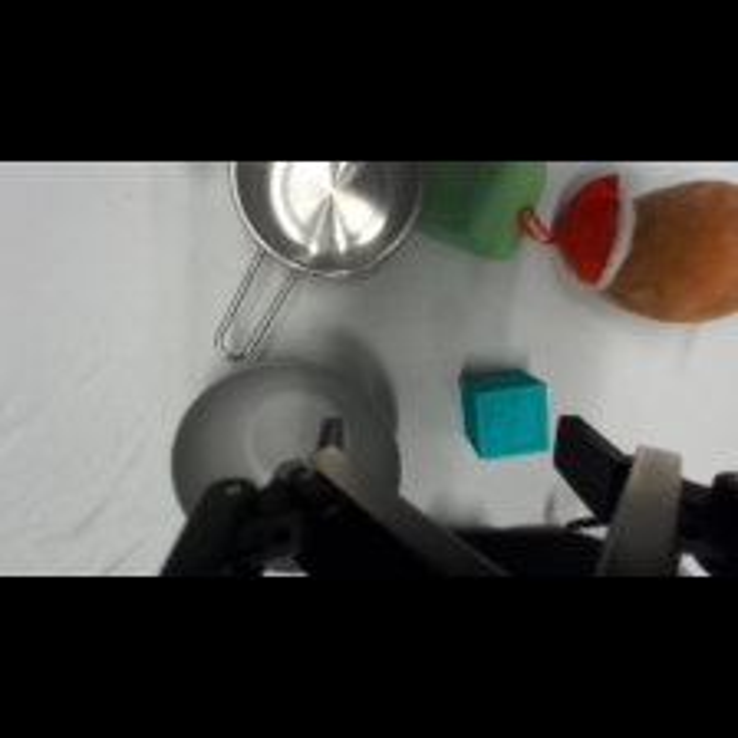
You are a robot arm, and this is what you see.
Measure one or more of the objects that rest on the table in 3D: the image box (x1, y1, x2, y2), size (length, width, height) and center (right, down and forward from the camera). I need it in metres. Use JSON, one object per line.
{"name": "teal cube", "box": [461, 372, 550, 461], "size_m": [0.065, 0.063, 0.044], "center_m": [0.111, 0.036, 0.335]}

